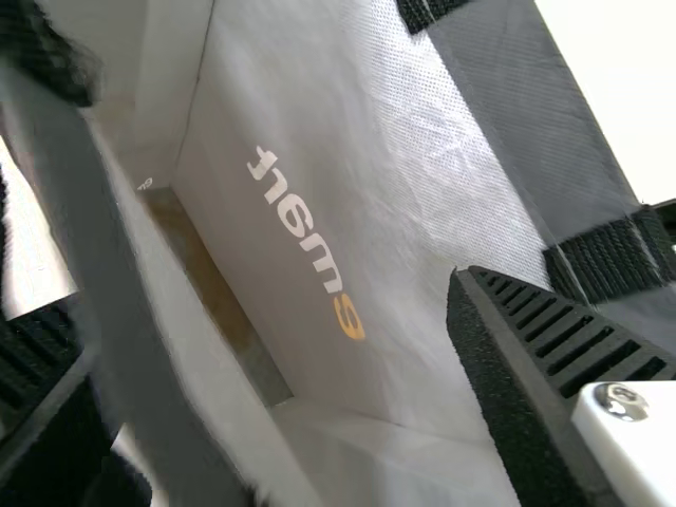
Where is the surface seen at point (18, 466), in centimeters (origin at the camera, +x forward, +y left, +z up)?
(6.2, 4.8, -3.2)

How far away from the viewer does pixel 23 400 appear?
0.220 feet

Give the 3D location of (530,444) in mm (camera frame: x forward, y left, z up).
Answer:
(69, -32, -32)

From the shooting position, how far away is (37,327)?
8.1cm

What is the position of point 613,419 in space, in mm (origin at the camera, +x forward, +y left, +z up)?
(58, -38, -23)

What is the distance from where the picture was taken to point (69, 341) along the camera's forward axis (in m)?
0.08

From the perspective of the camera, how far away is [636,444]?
54 millimetres

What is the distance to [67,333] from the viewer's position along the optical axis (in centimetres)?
8.2

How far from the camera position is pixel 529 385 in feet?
0.24

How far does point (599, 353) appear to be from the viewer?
2.97 inches

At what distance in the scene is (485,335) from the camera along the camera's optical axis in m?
0.09

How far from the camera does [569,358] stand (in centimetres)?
7.8
